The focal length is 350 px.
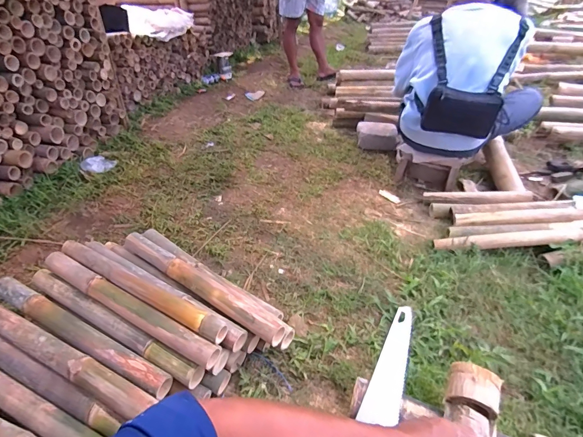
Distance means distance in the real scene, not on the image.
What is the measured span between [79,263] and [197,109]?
179.9 centimetres

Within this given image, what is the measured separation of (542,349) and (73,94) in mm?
2298

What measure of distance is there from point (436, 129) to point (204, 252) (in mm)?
1026

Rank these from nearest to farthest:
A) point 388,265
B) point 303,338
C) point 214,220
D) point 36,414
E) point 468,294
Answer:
1. point 36,414
2. point 303,338
3. point 468,294
4. point 388,265
5. point 214,220

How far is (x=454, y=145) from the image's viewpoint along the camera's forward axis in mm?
1516

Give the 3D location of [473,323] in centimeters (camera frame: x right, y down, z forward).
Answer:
(52.2, 30.3, 106.4)

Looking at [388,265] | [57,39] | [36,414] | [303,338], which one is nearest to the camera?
[36,414]

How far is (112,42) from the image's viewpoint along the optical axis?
204.3 centimetres

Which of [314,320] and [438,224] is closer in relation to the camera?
[314,320]

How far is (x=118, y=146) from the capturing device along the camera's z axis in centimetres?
203.3

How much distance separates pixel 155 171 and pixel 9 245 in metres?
0.741

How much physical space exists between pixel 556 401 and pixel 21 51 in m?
2.316

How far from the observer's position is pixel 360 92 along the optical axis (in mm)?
2312

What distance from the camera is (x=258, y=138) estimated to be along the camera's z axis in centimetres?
219.9

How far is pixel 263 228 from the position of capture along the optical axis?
1404 mm

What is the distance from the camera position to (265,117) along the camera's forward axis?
2.451 m

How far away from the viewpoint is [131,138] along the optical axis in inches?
83.91

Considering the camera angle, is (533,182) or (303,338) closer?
(303,338)

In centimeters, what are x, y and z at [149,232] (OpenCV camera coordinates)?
(-47.8, 4.9, 113.3)

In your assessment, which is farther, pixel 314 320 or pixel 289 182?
pixel 289 182

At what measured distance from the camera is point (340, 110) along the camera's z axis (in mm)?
2245

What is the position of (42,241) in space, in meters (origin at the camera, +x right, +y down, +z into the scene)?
(-0.957, 0.089, 1.263)

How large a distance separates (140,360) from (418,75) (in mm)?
1476
